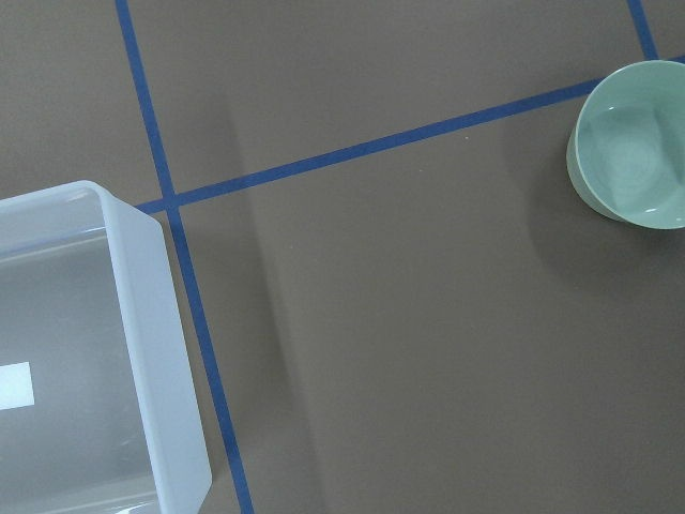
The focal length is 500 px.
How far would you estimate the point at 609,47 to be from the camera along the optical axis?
1.243 feet

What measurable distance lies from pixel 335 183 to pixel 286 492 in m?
0.238

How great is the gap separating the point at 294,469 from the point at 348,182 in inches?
8.74

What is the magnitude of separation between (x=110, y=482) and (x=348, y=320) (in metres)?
0.220

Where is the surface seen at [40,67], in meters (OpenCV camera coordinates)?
(-0.238, -0.151, 0.390)

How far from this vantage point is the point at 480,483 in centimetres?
37.4

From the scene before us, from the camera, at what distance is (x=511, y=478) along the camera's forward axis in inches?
14.70

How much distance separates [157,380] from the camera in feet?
1.030

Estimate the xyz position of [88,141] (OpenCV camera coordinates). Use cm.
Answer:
(-19.9, -9.2, 38.8)

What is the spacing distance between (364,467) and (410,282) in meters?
0.144

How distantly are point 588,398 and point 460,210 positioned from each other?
171 millimetres

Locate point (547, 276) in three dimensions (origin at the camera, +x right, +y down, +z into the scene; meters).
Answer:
(0.154, 0.013, 0.376)

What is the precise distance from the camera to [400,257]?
37.9 centimetres

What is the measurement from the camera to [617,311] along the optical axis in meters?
0.374

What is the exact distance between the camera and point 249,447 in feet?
1.244

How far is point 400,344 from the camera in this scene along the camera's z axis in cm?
37.8

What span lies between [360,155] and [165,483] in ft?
0.843

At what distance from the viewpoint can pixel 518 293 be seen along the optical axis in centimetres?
37.6
